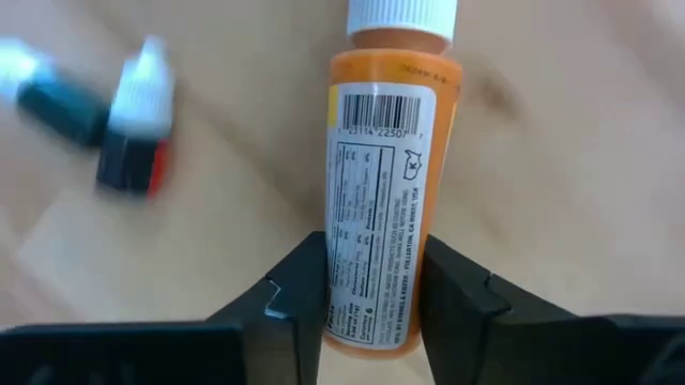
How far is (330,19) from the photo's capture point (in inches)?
3.87

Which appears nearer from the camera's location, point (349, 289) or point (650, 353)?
point (650, 353)

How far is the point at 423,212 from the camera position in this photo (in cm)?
7.9

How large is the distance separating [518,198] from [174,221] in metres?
0.110

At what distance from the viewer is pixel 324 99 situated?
0.339ft

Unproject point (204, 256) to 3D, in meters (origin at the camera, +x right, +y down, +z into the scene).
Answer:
(-0.046, 0.021, 0.117)

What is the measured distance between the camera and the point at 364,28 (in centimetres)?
7.4

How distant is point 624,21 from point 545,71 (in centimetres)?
2.3

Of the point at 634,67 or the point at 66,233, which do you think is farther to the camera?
the point at 66,233

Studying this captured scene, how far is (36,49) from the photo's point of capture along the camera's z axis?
4.24 inches

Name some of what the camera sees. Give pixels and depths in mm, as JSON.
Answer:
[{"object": "white cap", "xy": [142, 97], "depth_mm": 103}, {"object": "orange food coloring bottle", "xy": [379, 170], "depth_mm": 75}]

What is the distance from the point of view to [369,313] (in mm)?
80

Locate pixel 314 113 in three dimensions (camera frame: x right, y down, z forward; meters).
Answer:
(-0.008, -0.024, 0.104)

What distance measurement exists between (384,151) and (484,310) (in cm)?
3.6

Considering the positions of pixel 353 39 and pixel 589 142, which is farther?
pixel 589 142

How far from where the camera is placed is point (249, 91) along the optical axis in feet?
0.343

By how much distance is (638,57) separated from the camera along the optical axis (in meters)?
0.094

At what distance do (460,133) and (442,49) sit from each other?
3.1 centimetres
